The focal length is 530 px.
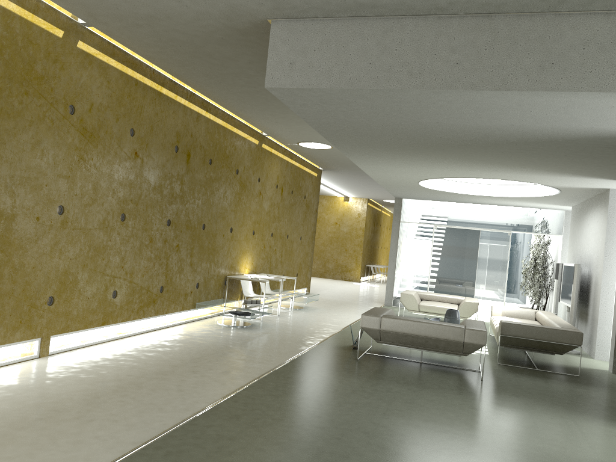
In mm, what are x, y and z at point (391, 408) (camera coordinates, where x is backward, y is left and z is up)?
(-4704, -740, -1562)

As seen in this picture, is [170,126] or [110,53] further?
[170,126]

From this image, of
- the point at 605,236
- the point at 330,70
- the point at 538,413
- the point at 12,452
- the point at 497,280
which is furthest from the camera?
the point at 497,280

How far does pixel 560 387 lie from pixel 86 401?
5112mm

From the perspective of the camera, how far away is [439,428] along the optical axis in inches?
169

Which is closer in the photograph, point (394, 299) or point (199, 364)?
point (199, 364)

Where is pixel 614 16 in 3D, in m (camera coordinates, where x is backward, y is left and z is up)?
(-3.93, -2.26, 1.58)

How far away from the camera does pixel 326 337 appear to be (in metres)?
7.94

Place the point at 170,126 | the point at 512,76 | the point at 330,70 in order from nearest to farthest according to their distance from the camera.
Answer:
the point at 512,76
the point at 330,70
the point at 170,126

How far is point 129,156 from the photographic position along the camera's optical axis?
622cm

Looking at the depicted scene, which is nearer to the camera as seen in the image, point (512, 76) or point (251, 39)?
point (512, 76)

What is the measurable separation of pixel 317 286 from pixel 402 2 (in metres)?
13.4

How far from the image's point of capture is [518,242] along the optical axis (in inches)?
716

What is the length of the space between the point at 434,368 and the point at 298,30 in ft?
13.9

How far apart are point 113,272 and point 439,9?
4.41 meters

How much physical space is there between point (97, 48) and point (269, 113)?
3.14m

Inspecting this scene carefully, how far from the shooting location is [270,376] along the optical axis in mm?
5350

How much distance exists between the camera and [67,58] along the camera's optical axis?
5165mm

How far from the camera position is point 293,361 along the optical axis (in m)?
6.11

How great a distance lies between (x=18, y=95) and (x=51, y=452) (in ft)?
10.1

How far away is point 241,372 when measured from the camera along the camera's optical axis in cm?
540

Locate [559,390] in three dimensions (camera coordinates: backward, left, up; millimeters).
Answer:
(-6047, -2854, -1804)

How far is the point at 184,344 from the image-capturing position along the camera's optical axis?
6.42m
